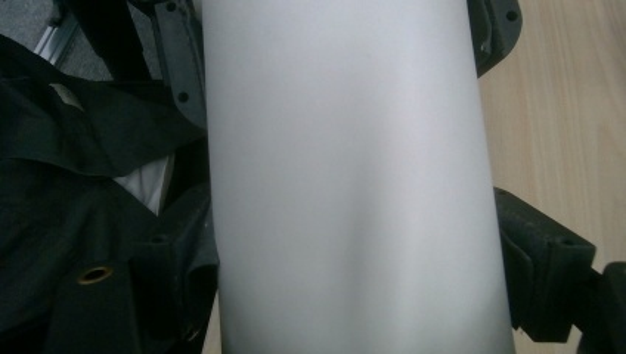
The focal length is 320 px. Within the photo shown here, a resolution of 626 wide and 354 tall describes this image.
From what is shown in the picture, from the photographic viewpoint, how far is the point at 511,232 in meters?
0.075

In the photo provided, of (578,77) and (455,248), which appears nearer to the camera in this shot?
(455,248)

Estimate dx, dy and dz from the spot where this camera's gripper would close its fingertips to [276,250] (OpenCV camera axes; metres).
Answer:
(-0.016, 0.007, -0.051)

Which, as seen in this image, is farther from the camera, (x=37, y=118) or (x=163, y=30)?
(x=37, y=118)

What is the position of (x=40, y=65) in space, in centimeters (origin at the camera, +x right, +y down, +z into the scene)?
(-25.9, -10.6, 30.4)

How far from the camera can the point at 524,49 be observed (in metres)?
0.253

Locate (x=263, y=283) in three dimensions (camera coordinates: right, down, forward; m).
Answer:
(-0.010, 0.021, 0.063)

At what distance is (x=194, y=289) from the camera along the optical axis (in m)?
0.070

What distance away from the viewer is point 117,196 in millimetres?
278

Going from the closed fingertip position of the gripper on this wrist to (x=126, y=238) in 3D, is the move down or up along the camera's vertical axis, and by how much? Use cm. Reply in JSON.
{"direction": "down", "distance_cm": 4.5}

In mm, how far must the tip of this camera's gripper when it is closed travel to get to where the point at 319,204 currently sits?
55

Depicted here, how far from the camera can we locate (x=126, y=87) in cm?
42.7

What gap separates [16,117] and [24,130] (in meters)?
0.012

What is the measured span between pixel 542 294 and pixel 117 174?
0.313 m

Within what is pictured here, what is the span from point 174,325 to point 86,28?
18.17 inches

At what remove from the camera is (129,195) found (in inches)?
11.17

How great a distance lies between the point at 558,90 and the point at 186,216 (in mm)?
281

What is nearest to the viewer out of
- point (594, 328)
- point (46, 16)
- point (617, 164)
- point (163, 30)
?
point (594, 328)

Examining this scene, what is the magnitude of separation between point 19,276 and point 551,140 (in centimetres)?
38.4

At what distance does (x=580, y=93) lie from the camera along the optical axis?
0.239m

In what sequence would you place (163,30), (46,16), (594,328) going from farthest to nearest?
(46,16) > (163,30) > (594,328)

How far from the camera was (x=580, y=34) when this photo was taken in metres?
0.259

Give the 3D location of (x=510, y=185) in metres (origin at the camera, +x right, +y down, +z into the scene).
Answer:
(0.131, 0.005, 0.211)

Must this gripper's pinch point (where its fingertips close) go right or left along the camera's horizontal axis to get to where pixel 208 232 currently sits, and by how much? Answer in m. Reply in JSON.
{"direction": "left", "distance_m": 0.033}

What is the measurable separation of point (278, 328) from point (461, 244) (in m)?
0.040

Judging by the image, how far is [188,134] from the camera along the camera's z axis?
327mm

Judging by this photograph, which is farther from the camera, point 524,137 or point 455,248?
point 524,137
